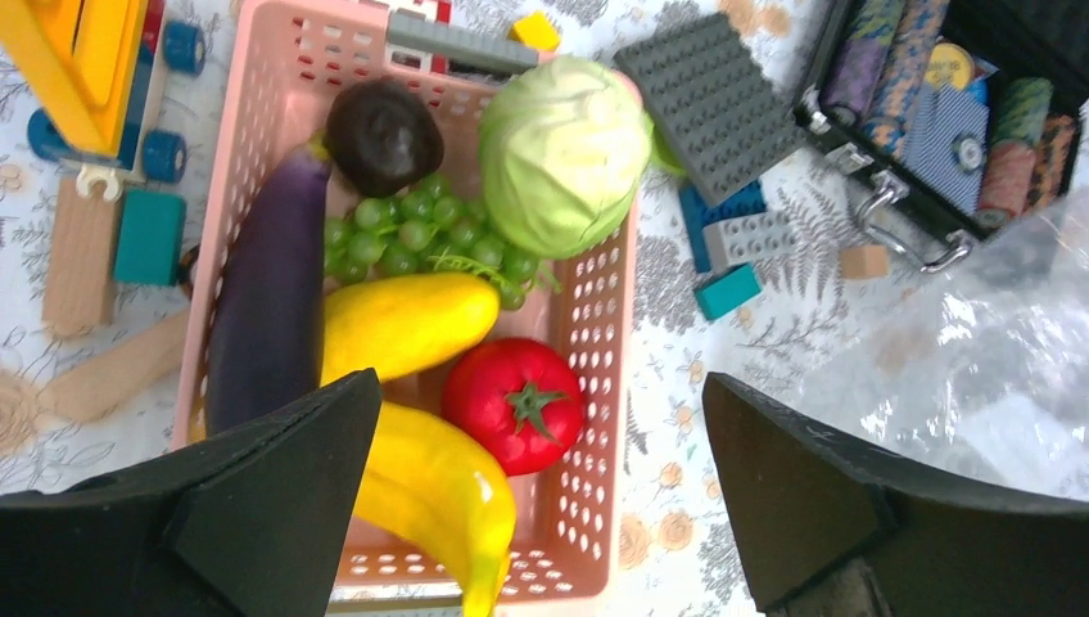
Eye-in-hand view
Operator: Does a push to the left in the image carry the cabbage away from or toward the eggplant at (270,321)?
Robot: Toward.
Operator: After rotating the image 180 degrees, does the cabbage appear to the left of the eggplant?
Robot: Yes.
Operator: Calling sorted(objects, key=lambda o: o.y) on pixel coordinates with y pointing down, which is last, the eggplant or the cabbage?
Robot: The eggplant.
